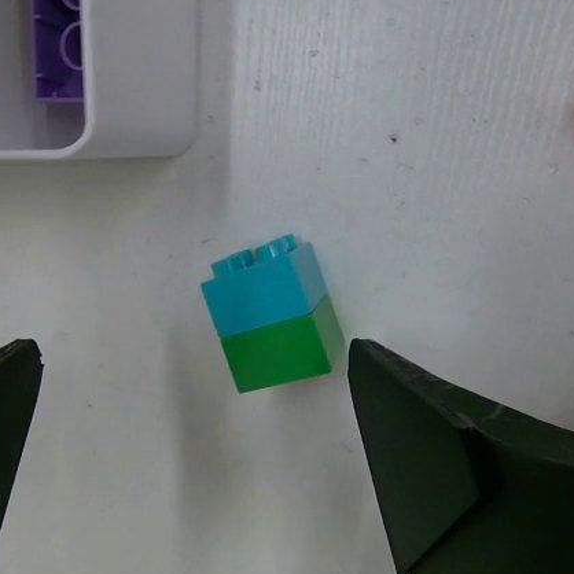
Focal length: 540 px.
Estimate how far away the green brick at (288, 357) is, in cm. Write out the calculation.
Physical size: about 1.9 cm
Opposite edges: (275, 324), (298, 380)
Size in the image = sqrt((298 - 275)^2 + (380 - 324)^2) = 61 px
Depth = focal length * physical size / size in the image = 540 * 1.9 / 61 = 16.8 cm
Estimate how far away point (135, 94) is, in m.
0.147
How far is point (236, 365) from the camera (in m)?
0.172
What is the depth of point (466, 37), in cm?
15.7
